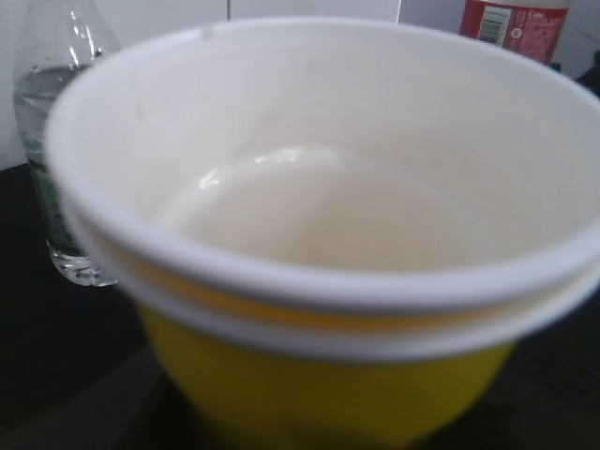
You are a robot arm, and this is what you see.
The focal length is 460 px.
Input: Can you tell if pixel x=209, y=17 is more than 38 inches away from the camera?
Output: no
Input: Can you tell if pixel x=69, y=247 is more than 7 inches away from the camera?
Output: yes
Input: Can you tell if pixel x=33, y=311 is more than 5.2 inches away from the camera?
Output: yes
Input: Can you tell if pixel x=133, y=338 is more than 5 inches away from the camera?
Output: yes
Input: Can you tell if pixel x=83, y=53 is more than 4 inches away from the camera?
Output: yes
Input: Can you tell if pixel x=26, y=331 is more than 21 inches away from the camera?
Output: no
